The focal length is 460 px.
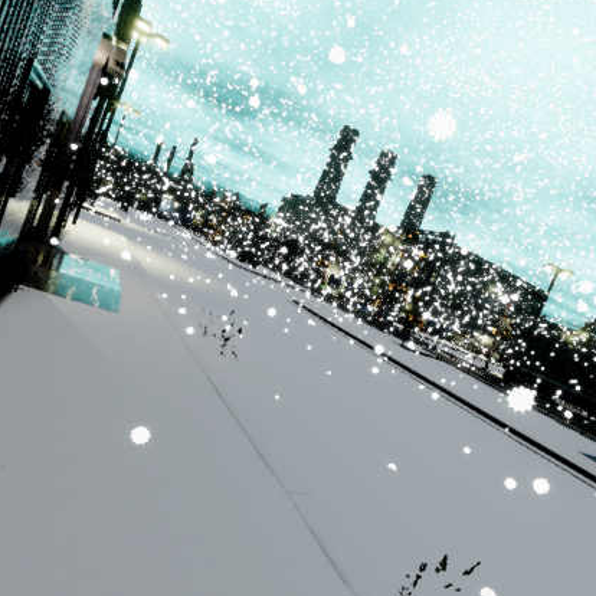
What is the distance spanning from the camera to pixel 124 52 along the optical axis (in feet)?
33.5

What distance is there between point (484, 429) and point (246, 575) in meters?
12.8

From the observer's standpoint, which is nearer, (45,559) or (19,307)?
(45,559)

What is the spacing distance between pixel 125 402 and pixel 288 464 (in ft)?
6.95

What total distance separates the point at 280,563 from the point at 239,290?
76.5ft

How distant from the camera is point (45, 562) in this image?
9.53 ft

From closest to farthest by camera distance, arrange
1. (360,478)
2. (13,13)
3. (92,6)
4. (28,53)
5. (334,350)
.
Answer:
(13,13), (28,53), (360,478), (92,6), (334,350)

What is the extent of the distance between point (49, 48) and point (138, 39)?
1967cm

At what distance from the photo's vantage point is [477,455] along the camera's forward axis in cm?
1075

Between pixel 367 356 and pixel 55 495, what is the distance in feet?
58.0

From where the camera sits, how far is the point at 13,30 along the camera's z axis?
413 centimetres

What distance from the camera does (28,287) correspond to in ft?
29.7

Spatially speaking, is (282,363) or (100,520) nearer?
(100,520)

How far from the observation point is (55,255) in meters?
12.1

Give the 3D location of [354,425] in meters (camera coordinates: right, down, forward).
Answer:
(1.19, 2.65, 9.33)

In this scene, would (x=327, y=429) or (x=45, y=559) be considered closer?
(x=45, y=559)

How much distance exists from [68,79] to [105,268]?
248 inches

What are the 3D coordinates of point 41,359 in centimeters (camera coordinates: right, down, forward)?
(-323, 80, 598)

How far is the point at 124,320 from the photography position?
9390mm

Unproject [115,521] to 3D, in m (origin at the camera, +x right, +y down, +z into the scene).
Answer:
(-1.37, 1.72, 3.51)

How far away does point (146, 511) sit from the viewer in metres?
3.75

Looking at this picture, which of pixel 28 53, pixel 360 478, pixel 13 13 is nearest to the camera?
pixel 13 13

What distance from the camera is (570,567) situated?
6.45 m
